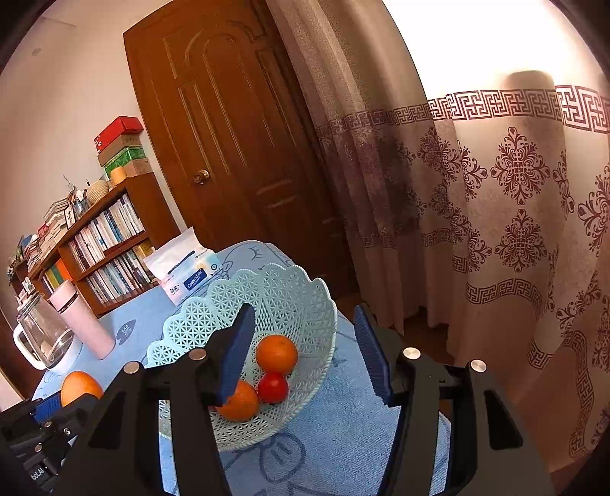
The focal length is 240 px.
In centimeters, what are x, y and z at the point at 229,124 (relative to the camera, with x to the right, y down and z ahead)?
(-34.8, -59.9, 96.5)

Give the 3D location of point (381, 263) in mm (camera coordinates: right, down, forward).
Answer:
(291, 50, 830)

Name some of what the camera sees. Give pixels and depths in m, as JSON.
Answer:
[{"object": "basket", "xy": [289, 290], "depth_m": 0.259}, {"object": "tomato", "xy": [272, 387], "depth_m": 0.169}, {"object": "orange", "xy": [276, 354], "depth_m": 0.187}]

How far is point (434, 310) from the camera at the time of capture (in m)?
0.818

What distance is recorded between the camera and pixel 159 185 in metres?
1.030

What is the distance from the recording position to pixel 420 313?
0.929 metres

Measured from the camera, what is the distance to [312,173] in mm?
1099

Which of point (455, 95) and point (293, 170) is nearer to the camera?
point (455, 95)

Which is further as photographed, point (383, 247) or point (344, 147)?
point (383, 247)

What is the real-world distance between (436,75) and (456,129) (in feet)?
0.470

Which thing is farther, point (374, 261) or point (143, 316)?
point (374, 261)

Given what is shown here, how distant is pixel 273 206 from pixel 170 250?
0.774m

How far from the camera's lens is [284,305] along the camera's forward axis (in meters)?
0.262

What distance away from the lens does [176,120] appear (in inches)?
36.04

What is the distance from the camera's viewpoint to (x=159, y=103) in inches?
33.87

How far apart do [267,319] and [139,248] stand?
1.038 meters

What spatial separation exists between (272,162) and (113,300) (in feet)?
4.206

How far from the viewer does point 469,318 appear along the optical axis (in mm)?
457
